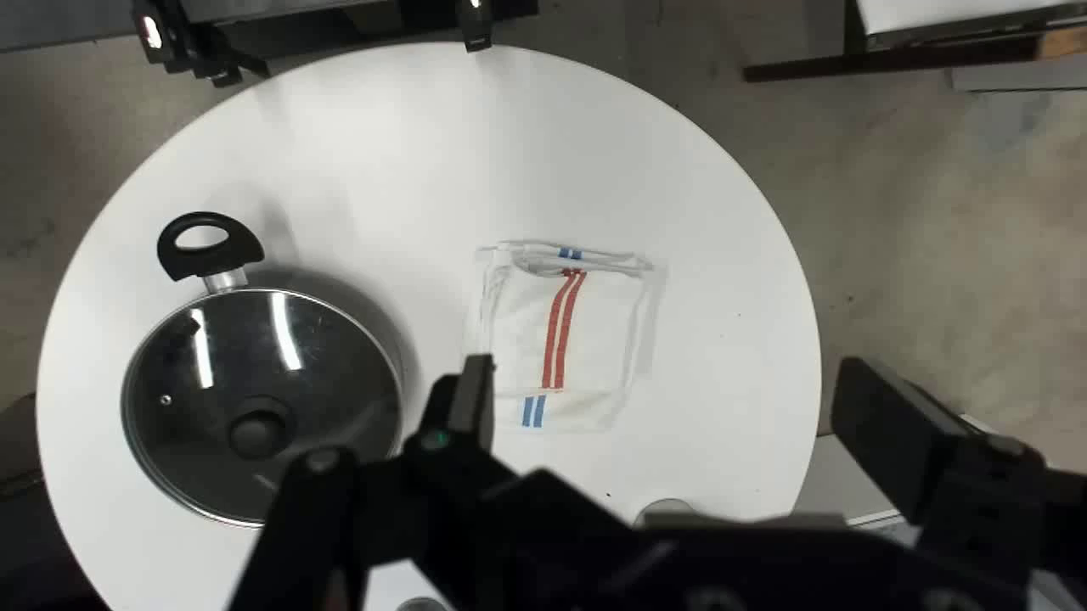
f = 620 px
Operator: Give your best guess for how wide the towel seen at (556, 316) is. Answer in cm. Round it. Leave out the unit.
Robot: 19
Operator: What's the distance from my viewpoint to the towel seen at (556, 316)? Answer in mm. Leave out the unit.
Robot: 658
